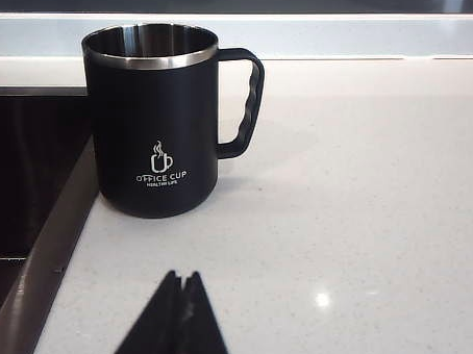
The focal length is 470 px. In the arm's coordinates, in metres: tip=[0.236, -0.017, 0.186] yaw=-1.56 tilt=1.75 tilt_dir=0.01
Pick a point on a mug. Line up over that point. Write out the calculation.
Mug: at (151, 73)
Where the gripper would land: below the image
Gap right in the image ≈ -0.033 m
Gap up in the image ≈ 0.156 m
Image right, in the arm's axes = (cos(yaw), sin(yaw)) = (cos(-1.56), sin(-1.56)) = (0.011, -1.000)
Image up, in the arm's axes = (-sin(yaw), cos(yaw)) = (1.000, 0.011)
Move = gap right × image right + gap up × image up = -0.033 × (0.011, -1.000) + 0.156 × (1.000, 0.011) = (0.156, 0.035) m
Goal = tip + move = (0.236, -0.017) + (0.156, 0.035) = (0.392, 0.018) m
Distance to move = √(0.156² + 0.035²) = 0.160 m
Lined up already (within 0.02 m)? 0.160 ≥ 0.02, so no
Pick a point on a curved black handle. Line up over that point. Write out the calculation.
Curved black handle: at (227, 150)
Where the gripper would land: below the image
Gap right in the image ≈ 0.006 m
Gap up in the image ≈ 0.234 m
Image right, in the arm's axes = (cos(yaw), sin(yaw)) = (cos(-1.56), sin(-1.56)) = (0.011, -1.000)
Image up, in the arm's axes = (-sin(yaw), cos(yaw)) = (1.000, 0.011)
Move = gap right × image right + gap up × image up = 0.006 × (0.011, -1.000) + 0.234 × (1.000, 0.011) = (0.234, -0.003) m
Goal = tip + move = (0.236, -0.017) + (0.234, -0.003) = (0.470, -0.020) m
Distance to move = √(0.234² + (-0.003)²) = 0.234 m
Lined up already (within 0.02 m)? 0.234 ≥ 0.02, so no
